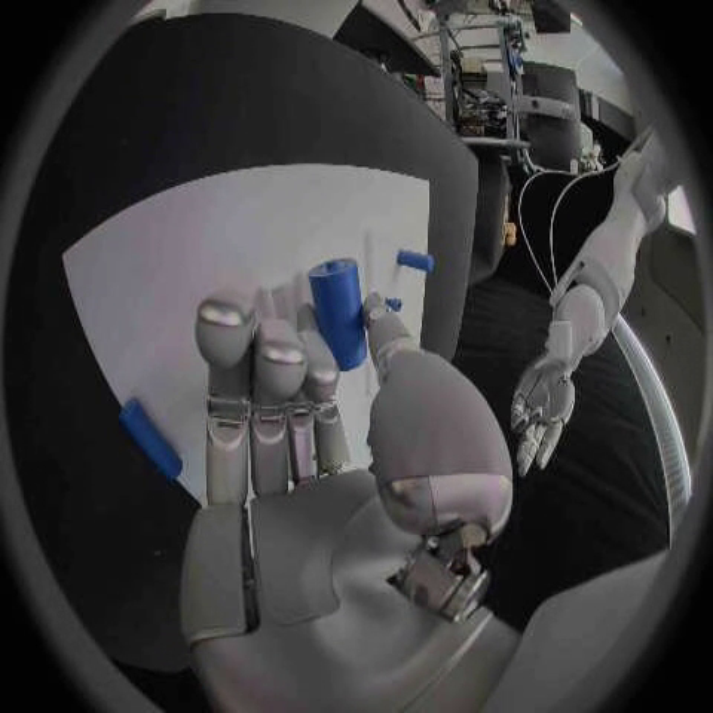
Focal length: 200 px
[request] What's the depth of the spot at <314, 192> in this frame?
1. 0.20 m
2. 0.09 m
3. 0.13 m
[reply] 3
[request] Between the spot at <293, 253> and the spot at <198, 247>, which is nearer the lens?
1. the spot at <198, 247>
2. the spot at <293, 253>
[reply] 1
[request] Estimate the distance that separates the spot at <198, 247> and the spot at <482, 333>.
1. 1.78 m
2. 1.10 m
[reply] 1
